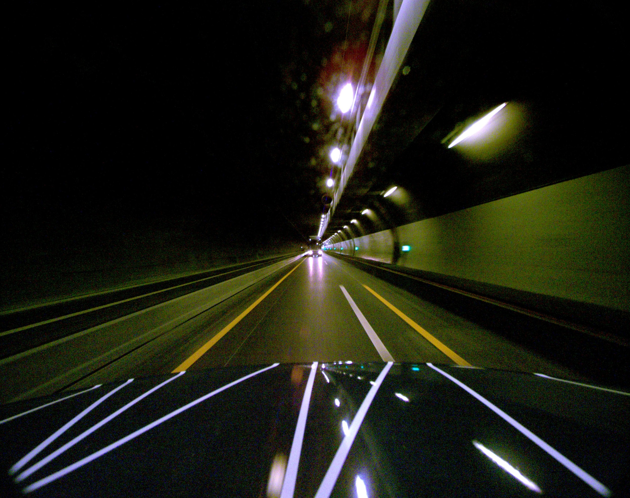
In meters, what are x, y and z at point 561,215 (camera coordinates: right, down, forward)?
(6.37, -0.93, 5.75)

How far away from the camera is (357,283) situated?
34.4ft

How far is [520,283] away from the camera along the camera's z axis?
691 cm

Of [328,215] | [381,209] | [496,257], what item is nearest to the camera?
[496,257]

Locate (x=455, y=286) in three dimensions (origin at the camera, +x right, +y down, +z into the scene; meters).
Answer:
(5.44, 1.37, 8.62)

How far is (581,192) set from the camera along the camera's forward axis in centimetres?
520

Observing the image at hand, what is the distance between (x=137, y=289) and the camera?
1052 centimetres

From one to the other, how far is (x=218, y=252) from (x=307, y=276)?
13915 millimetres

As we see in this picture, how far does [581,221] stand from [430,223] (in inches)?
274

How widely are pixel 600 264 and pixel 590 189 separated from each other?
1709 mm

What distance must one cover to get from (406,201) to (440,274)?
4.80 meters

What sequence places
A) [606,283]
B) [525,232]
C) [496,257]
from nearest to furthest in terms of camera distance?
[606,283] < [525,232] < [496,257]

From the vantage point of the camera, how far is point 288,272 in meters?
15.9

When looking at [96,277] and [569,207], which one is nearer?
[569,207]

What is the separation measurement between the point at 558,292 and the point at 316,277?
9494 millimetres

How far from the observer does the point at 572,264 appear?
5.58 m

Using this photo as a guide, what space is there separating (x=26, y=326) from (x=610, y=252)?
13.7 metres

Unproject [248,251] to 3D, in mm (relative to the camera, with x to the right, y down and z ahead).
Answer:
(-10104, 53, 32929)

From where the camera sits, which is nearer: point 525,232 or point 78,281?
point 525,232

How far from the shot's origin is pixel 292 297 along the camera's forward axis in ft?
24.8

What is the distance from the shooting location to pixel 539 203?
20.2ft

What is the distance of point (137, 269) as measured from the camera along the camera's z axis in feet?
41.3

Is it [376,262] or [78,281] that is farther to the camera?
[376,262]
